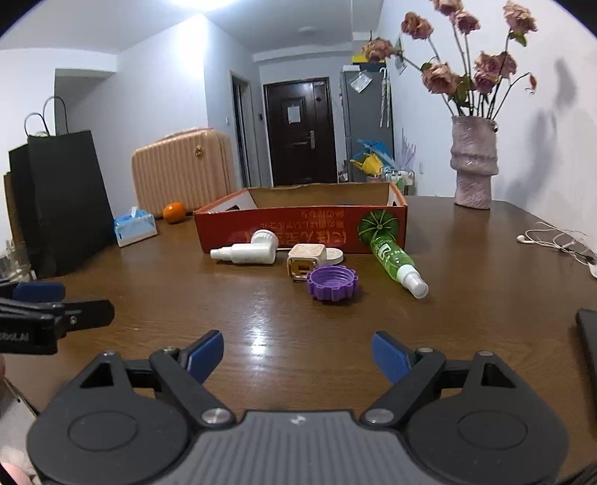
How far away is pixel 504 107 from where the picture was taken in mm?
593

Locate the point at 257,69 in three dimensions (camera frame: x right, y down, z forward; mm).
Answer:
(-766, -3533, 3937)

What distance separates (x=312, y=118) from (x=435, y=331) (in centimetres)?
491.2

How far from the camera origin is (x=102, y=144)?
2.73m

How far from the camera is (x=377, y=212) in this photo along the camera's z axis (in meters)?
0.36

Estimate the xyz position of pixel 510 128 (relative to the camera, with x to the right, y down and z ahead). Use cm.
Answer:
(65.6, -43.8, 59.7)

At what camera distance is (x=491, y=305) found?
0.24 meters

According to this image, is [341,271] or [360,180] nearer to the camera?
[341,271]

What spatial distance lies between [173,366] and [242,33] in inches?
170.87

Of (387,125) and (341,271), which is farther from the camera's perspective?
(387,125)

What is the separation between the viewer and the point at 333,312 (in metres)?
0.27

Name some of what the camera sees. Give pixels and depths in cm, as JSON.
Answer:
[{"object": "charger", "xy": [304, 263], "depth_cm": 32.3}, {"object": "purple cap", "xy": [331, 283], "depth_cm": 28.9}, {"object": "green bottle", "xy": [397, 261], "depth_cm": 29.6}, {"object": "white bottle", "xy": [246, 253], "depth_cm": 37.9}]

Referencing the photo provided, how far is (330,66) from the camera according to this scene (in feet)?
12.54

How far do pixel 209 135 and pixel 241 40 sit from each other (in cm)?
386.0

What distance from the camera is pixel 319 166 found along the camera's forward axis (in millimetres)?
4706

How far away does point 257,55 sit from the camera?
144.19 inches

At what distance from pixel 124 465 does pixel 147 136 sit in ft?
11.70
